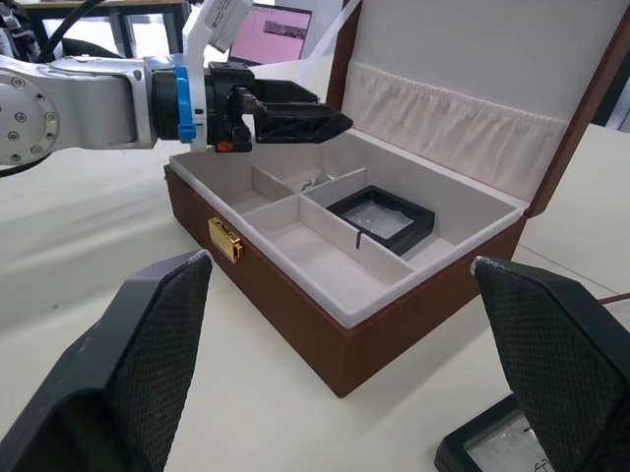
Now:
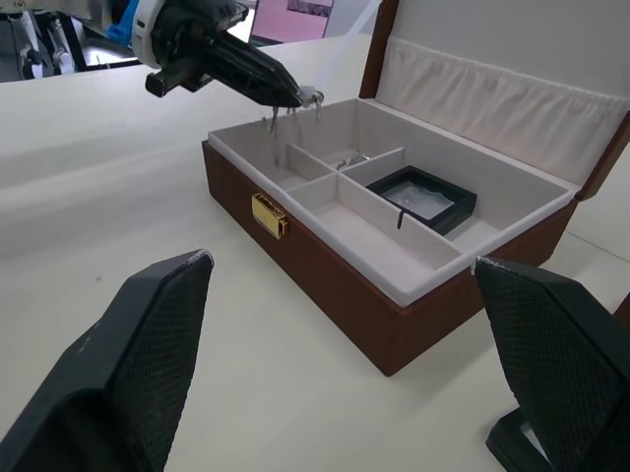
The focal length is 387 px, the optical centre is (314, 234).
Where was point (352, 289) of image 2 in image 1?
[303, 312]
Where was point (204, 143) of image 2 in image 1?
[165, 166]
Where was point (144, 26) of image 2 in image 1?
moved
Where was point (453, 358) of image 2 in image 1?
[405, 376]
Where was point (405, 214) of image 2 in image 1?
[362, 235]
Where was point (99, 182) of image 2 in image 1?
[59, 207]
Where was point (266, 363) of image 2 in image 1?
[220, 388]
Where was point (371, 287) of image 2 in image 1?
[319, 310]
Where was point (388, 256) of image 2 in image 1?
[345, 276]
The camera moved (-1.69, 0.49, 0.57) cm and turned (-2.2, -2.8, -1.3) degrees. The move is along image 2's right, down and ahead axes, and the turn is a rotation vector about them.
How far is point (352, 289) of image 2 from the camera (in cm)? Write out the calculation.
Same point in image 1: (303, 312)
Lens distortion: small
With the camera's turn undone = (303, 312) rotated by (2.2, 2.8, 1.3) degrees = (320, 297)
Parallax in x = 320 - 352 = -32 px
Pixels from centre = 320 - 314 = 6 px
Depth = (focal length * move right - pixels from centre * move ahead) / parallax = (387 * (-1.69) - 6 * 0.57) / (-32) = (-654.03 - 3.42) / (-32) = -657.45 / (-32) = 20.5 cm
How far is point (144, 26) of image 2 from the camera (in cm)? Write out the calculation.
Same point in image 1: it moved, so can't triangulate
Estimated depth ≈ 26.5 cm
